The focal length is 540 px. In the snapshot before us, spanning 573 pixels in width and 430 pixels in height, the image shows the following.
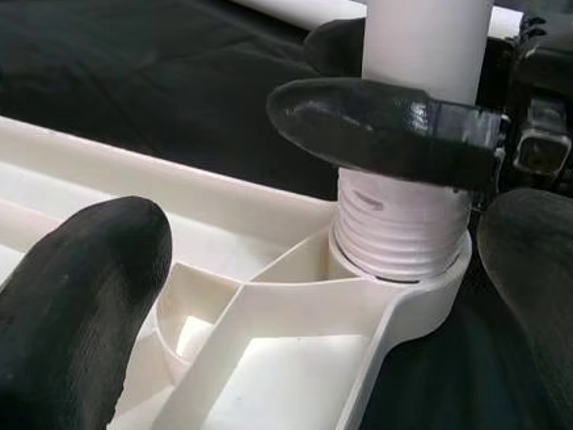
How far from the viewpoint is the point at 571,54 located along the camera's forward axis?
0.455 ft

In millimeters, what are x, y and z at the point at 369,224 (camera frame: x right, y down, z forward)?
(28, 3, 185)

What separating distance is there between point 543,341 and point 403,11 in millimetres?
95

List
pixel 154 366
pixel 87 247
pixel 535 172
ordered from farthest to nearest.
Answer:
pixel 154 366 → pixel 535 172 → pixel 87 247

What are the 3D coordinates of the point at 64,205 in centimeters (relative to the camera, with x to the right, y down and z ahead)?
(-11.6, -0.5, 27.9)

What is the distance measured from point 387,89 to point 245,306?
0.107 meters

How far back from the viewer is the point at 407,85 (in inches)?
5.94

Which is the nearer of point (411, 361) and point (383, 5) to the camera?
point (383, 5)

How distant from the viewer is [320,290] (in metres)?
0.203

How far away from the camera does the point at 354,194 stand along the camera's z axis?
0.599 ft

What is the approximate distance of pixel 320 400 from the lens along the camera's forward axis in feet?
0.656

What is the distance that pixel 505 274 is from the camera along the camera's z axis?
94 mm

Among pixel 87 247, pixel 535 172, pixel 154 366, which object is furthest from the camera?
pixel 154 366

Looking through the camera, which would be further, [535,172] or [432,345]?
[432,345]

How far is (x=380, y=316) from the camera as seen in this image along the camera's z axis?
20.4cm

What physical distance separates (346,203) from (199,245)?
9.5 cm

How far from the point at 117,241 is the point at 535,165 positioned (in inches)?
4.44

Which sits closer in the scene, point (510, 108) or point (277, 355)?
point (510, 108)

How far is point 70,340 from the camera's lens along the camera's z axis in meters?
0.064

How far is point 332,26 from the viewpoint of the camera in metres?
0.195

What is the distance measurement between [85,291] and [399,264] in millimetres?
136

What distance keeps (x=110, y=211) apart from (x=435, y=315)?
0.503 ft

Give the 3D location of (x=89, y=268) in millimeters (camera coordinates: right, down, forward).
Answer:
(-26, 7, 72)
